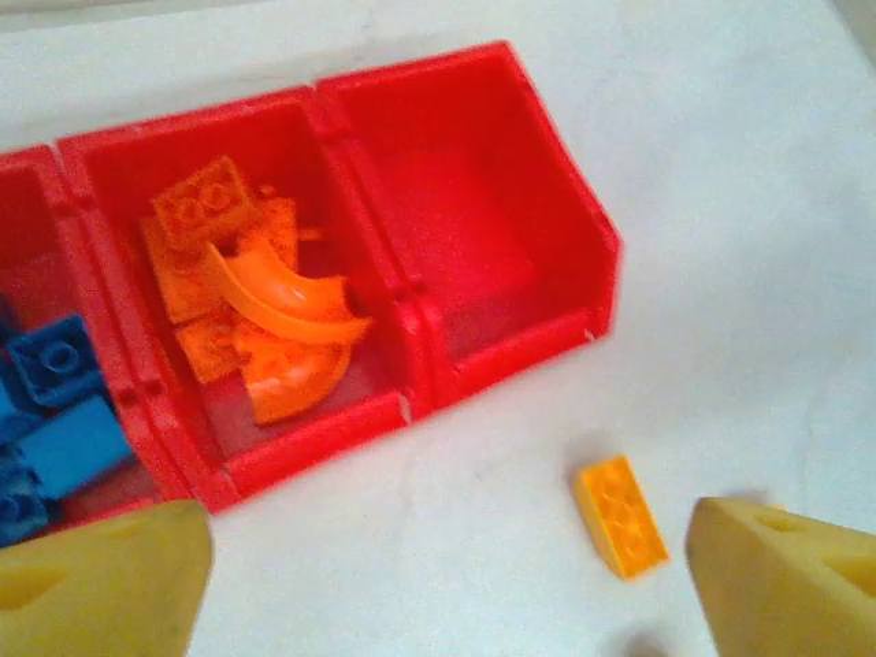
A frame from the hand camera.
Give the distance from the end effector fingertips to the containers seen at (555, 178). (Unit: millimetres) Digits only. 253
